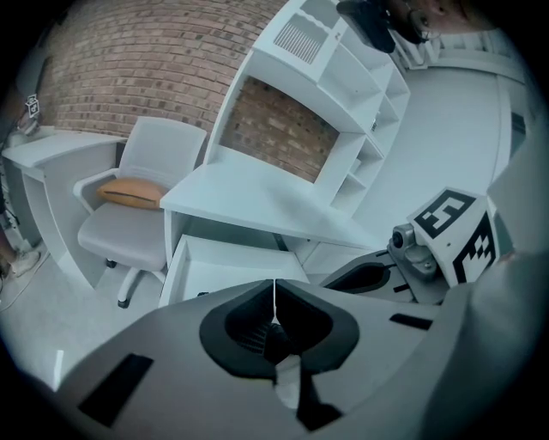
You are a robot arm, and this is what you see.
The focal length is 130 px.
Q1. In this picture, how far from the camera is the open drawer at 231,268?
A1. 363 mm

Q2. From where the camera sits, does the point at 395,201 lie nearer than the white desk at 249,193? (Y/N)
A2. N

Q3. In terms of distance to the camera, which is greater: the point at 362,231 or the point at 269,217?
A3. the point at 362,231

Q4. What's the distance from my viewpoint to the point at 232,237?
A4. 472 mm

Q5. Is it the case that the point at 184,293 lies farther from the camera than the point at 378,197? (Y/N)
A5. N

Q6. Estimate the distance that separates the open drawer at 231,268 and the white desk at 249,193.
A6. 229 mm

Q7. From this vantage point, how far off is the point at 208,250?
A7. 322 mm

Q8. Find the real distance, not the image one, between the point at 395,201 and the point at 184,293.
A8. 1311 mm

